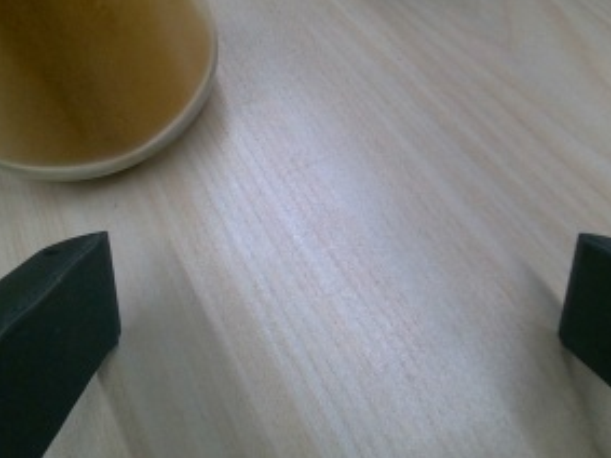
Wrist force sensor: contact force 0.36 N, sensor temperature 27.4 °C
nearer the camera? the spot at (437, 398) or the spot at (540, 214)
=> spot at (437, 398)
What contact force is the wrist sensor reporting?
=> 0.36 N
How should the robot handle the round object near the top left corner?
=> It should grip it gently and keep it upright, in case it is fragile or has something in it.
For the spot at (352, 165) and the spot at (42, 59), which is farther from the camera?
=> spot at (352, 165)
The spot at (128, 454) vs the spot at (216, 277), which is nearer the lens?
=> spot at (128, 454)
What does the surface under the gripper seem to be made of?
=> It looks like pale wood, or something with a wood-grain finish.
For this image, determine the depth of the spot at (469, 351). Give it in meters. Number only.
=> 0.125
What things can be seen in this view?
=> There is a yellowish-brown rounded object with a pale rim, a light wood-grain surface, and two dark gripper fingers.
